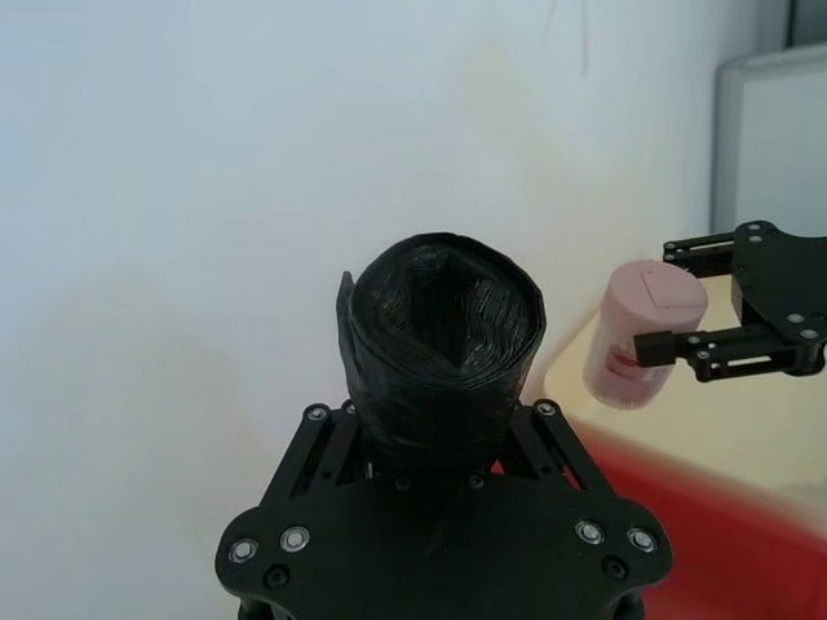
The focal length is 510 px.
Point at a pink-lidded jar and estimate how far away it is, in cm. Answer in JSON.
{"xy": [653, 296], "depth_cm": 26.0}
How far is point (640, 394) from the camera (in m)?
0.289
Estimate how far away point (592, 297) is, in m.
0.552
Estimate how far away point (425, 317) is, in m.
0.124
